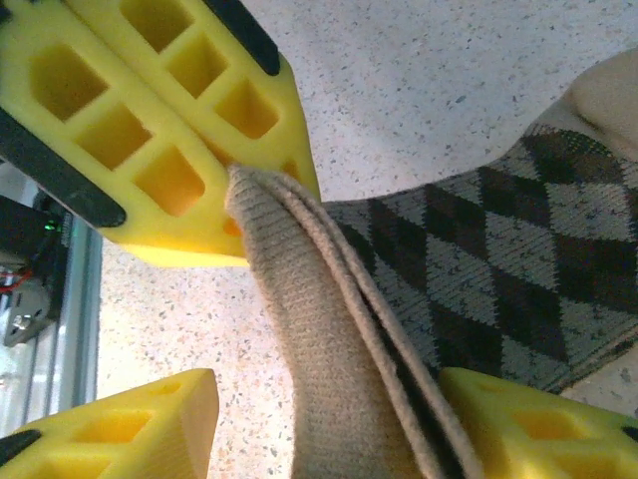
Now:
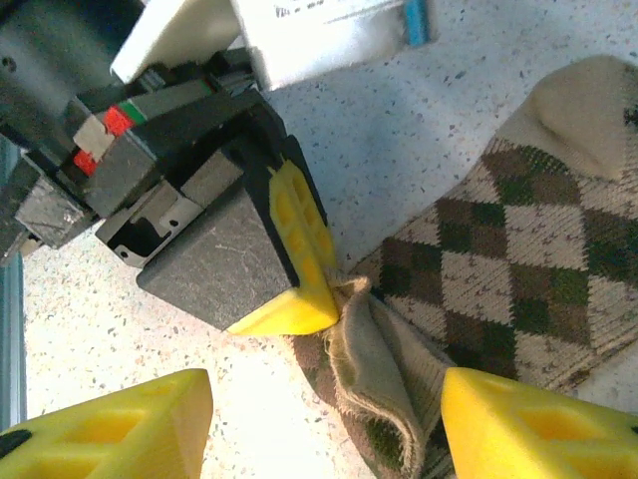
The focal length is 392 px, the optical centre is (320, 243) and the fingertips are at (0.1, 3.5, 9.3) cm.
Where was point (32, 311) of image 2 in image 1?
[106, 296]
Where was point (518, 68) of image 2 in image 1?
[512, 92]
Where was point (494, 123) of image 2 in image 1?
[486, 143]
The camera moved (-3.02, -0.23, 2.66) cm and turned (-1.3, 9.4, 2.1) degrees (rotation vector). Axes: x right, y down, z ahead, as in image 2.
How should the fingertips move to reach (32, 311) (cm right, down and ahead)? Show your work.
Match in image 1: (106, 296)
Lens distortion: small
With the camera's turn undone = (106, 296) rotated by (1.3, -9.4, -2.1) degrees = (17, 302)
Shift in x = 17 - 32 = -15 px
Pixels from centre = 17 - 320 = -303 px
Depth = (focal length × move right - pixels from centre × move ahead) / shift = (392 × (-3.02) - (-303) × 2.66) / (-15) = (-1183.84 - (-805.98)) / (-15) = -377.86 / (-15) = 25.2 cm
Right of the camera ≈ -18.8 cm
Down from the camera ≈ 4.5 cm
Offset = (right, down, depth) - fingertips = (-18.8, 4.5, 25.2) - (0.1, 3.5, 9.3) = (-18.9, 1.0, 15.9) cm
Between the fingers? no
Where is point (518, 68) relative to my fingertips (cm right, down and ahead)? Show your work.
Match in image 1: (512, 92)
Lens distortion: small
With the camera's turn undone = (512, 92) rotated by (1.3, -9.4, -2.1) degrees = (434, 86)
Shift in x = 434 - 518 = -84 px
Pixels from centre = 434 - 320 = 114 px
Depth = (focal length × move right - pixels from centre × move ahead) / shift = (392 × (-3.02) - 114 × 2.66) / (-84) = (-1183.84 - 303.24) / (-84) = -1487.08 / (-84) = 17.7 cm
Right of the camera ≈ 9.1 cm
Down from the camera ≈ -8.0 cm
Offset = (right, down, depth) - fingertips = (9.1, -8.0, 17.7) - (0.1, 3.5, 9.3) = (9.0, -11.5, 8.4) cm
Between the fingers? no
